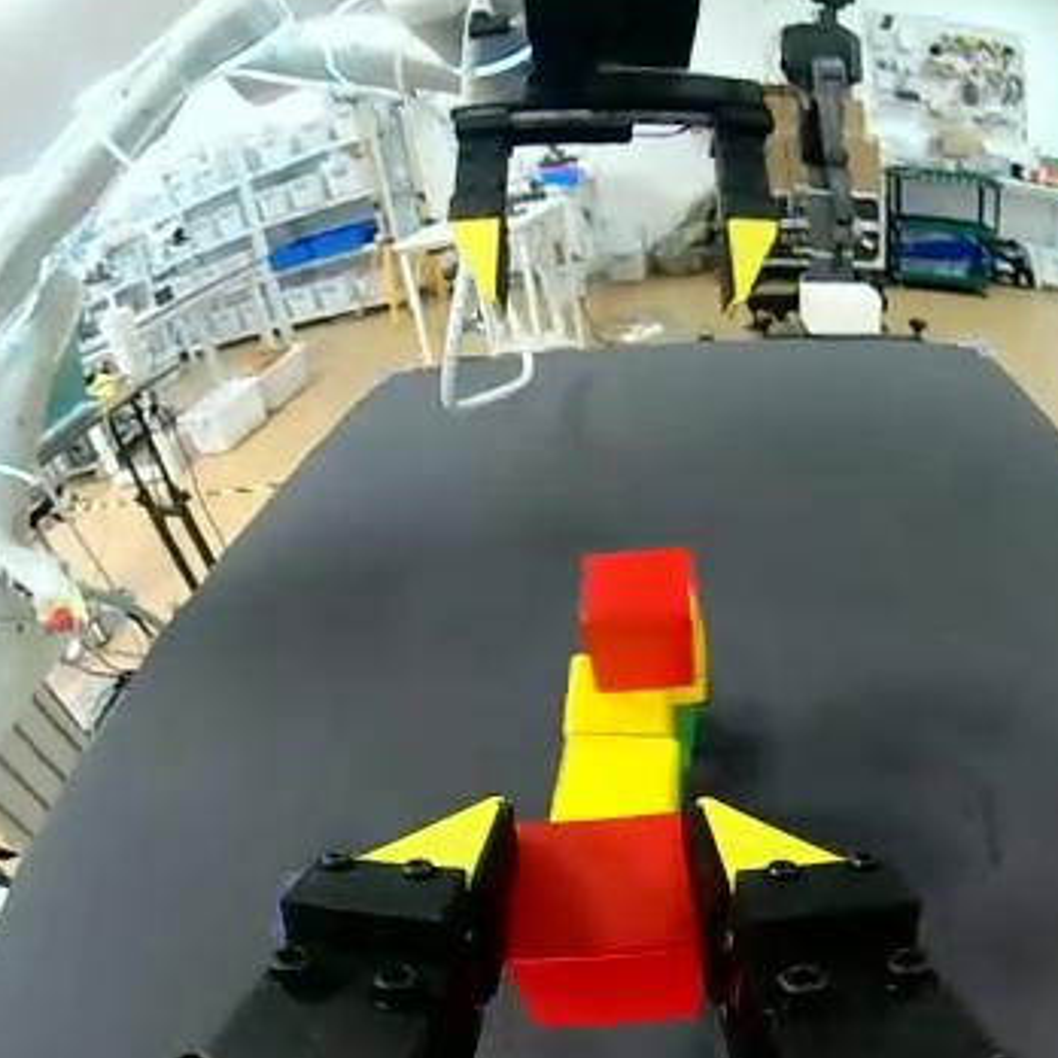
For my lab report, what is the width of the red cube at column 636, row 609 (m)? A grasp on the red cube at column 636, row 609 requires a jaw opening of about 0.030m.
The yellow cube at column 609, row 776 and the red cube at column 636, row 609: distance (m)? Measured point to point, the yellow cube at column 609, row 776 and the red cube at column 636, row 609 are 0.045m apart.
